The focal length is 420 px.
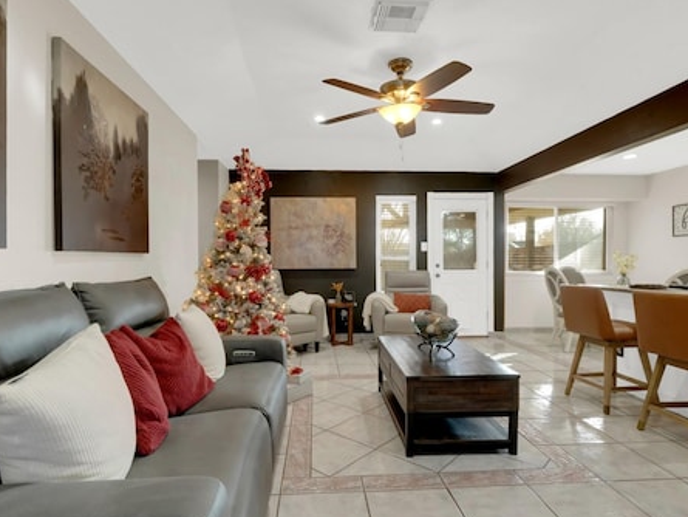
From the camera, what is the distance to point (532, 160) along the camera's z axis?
550 centimetres

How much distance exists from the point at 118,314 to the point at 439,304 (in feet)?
14.0

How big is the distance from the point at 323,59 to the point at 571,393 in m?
3.33

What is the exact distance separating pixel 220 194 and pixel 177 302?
2212mm

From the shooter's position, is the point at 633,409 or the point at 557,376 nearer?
the point at 633,409

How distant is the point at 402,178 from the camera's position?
6.39 meters

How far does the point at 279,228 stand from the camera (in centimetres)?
604

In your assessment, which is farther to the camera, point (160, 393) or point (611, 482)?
point (611, 482)

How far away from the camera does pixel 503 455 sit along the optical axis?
99.4 inches

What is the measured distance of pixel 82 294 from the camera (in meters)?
1.84

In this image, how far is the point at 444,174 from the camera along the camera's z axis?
21.2ft

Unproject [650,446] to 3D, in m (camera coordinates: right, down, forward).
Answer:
(1.84, 1.15, 2.73)

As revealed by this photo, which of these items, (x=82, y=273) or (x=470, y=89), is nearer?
(x=82, y=273)

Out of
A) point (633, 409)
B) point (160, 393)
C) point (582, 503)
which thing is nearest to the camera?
point (160, 393)

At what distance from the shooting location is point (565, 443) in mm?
2730

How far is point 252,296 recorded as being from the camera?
3420 mm

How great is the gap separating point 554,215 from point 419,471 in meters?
5.89

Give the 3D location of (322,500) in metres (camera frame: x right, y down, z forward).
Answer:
(-0.11, 1.16, 1.98)

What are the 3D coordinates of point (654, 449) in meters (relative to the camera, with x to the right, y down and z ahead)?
(1.84, 1.14, 2.68)

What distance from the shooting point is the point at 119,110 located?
2416 millimetres

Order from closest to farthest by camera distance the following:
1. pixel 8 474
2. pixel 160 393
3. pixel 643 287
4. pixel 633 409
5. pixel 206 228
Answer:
pixel 8 474, pixel 160 393, pixel 633 409, pixel 643 287, pixel 206 228

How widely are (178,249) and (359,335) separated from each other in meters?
3.25

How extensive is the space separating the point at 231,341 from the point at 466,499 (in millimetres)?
1626
